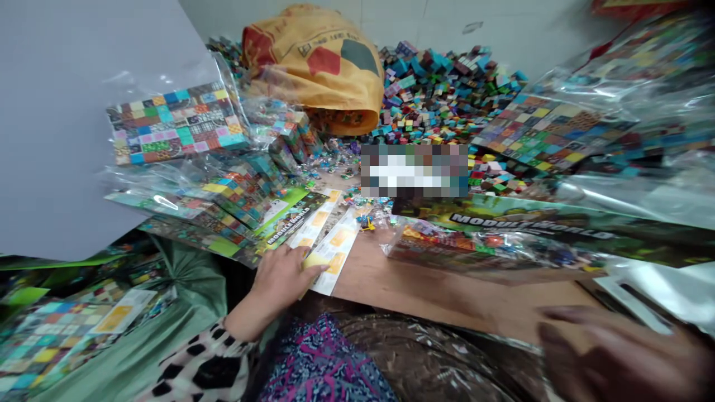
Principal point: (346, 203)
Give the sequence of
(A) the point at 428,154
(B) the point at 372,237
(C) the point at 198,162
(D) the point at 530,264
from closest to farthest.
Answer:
(D) the point at 530,264 < (C) the point at 198,162 < (B) the point at 372,237 < (A) the point at 428,154

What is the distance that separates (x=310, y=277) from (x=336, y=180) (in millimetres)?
322

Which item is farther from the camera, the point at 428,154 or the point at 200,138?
the point at 428,154

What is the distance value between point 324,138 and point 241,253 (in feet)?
1.37

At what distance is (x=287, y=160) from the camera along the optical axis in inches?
16.46

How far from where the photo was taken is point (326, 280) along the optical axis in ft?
1.01

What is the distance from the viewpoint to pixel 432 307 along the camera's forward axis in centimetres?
27.3

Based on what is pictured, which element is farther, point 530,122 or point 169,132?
point 530,122

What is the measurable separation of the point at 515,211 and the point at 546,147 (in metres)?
0.41

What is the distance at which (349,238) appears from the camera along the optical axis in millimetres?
359

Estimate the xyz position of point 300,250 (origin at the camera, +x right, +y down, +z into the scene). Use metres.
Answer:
(-0.080, 0.108, 0.308)

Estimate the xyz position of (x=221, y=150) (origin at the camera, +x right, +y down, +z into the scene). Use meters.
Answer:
(-0.216, -0.120, 0.304)

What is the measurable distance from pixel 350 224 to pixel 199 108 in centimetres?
37.7

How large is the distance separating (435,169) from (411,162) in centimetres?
8.6

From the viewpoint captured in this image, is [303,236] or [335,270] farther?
[303,236]

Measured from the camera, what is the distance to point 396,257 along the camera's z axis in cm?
31.2

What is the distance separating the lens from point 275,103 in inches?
13.52

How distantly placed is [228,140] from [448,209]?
1.148 ft

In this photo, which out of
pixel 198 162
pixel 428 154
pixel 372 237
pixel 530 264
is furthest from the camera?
pixel 428 154

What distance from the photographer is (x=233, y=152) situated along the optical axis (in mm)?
313

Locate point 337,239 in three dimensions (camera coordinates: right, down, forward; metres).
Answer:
(-0.020, 0.097, 0.362)

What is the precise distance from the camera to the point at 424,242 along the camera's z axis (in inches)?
8.65

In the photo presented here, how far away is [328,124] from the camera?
1.596ft
